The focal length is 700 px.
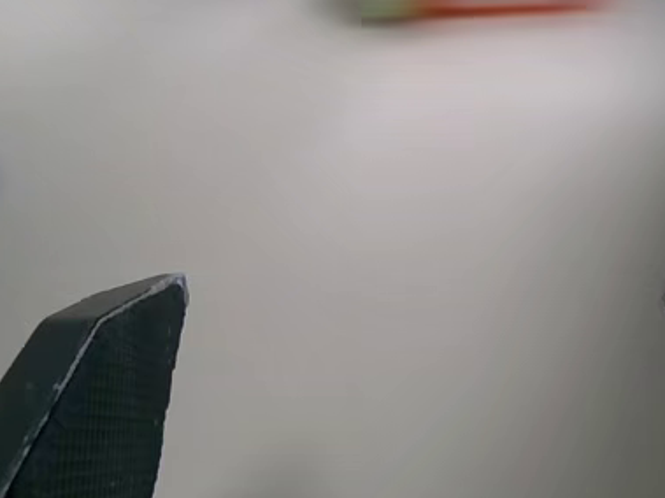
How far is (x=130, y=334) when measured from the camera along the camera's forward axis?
8.1 cm

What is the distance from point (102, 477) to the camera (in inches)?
2.83

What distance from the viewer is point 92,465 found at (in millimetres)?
70

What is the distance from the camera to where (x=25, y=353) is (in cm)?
7.1

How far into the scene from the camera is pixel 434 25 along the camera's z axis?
267 mm

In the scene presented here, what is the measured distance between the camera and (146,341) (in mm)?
87
